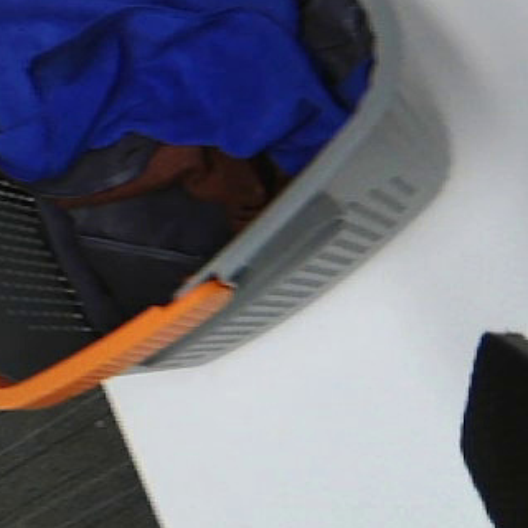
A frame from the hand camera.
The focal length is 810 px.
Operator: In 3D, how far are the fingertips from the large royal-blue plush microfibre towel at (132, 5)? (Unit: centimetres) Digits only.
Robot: 39
